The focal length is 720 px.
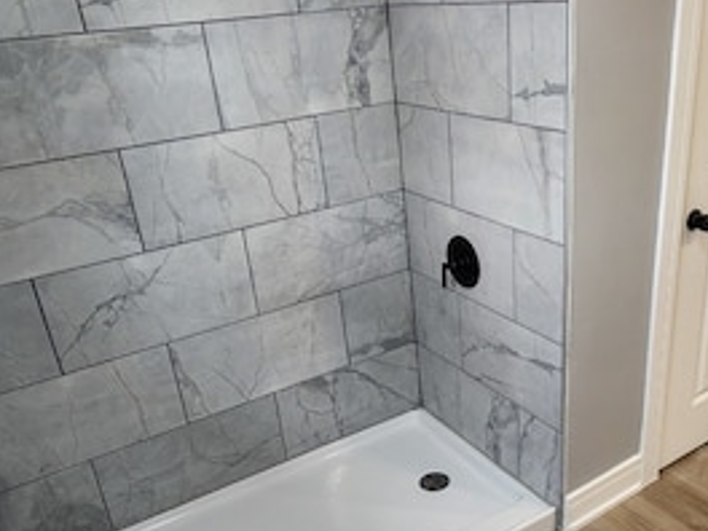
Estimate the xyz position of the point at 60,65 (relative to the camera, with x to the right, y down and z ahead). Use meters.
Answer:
(-0.66, -0.45, 1.76)

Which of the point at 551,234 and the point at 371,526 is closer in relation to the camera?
the point at 551,234

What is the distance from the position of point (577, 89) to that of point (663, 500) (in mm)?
1280

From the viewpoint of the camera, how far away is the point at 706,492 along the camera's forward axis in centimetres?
206

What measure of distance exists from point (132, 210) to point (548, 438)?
126cm

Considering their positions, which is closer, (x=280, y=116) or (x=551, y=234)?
(x=551, y=234)

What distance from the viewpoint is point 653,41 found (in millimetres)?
1639

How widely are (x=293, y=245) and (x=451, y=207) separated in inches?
18.9

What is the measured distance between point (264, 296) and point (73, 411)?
592mm

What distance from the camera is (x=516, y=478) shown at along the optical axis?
2121 mm

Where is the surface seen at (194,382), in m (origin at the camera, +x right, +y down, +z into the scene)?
(-0.45, 0.35, 2.12)

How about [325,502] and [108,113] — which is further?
[325,502]

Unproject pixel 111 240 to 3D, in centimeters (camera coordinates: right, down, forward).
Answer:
(-60, -6, 191)

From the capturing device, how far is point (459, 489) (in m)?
2.17

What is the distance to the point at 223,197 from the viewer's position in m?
2.02

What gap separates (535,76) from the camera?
1.63m

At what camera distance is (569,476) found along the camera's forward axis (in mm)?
1934

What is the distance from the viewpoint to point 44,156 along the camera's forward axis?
1793 millimetres

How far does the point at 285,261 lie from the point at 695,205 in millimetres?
1166

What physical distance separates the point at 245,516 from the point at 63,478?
20.5 inches

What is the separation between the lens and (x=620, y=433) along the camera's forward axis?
2.00m
